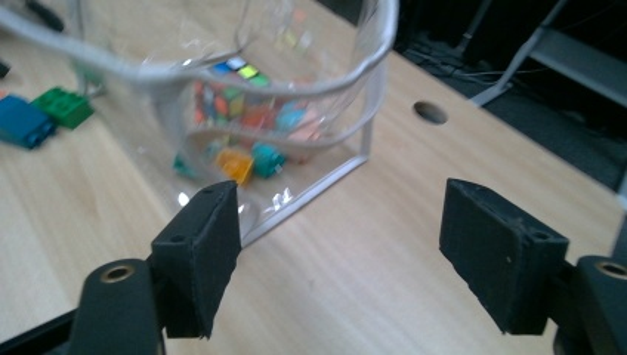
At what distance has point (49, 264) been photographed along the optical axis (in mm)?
229

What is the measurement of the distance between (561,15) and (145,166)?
2.02m

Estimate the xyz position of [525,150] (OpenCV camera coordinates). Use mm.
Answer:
(287, -37, 432)

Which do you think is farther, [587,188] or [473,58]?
[473,58]

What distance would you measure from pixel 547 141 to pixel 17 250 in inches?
77.86

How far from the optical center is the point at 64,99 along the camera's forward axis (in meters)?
0.30

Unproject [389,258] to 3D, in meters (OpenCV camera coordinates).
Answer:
(0.068, 0.072, 0.287)

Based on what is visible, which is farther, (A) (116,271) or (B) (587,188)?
(B) (587,188)

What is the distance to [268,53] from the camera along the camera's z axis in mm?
460

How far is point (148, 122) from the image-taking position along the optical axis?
1.092 ft

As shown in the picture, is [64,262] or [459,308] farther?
[459,308]

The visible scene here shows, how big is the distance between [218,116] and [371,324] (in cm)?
23.1

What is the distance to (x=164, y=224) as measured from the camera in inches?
10.46

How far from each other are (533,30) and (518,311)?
86.55 inches

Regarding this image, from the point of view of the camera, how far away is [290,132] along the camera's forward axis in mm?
322

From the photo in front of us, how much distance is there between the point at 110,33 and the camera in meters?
0.42

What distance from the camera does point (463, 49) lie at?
2095 mm
